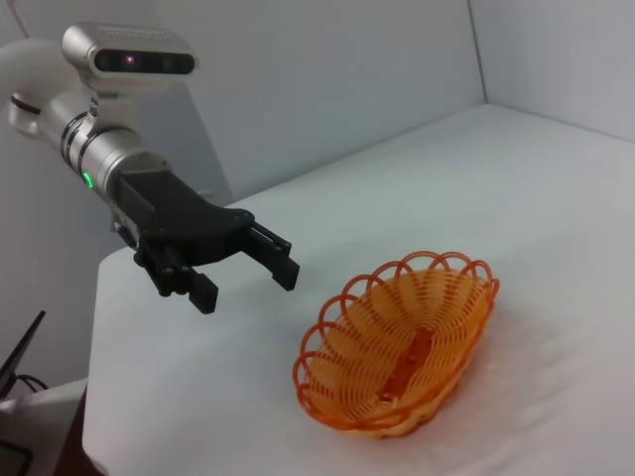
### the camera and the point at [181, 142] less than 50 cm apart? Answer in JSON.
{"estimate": false}

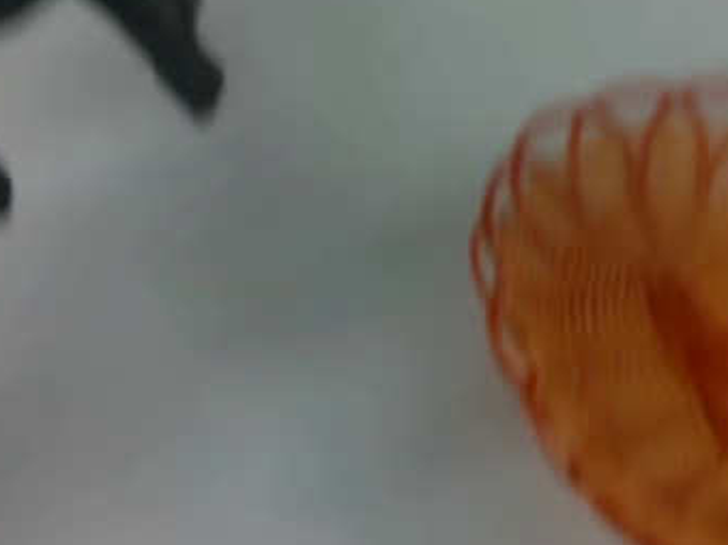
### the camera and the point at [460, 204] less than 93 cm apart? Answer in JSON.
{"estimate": true}

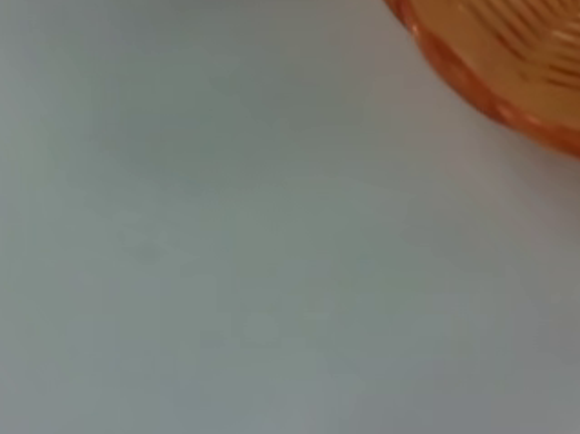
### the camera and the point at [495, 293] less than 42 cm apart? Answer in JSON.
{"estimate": true}

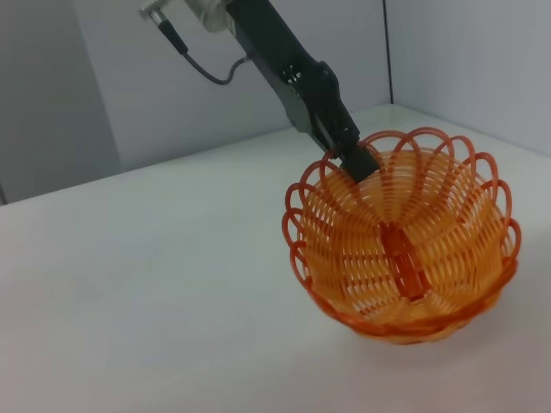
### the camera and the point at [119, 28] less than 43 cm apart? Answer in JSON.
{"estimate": false}

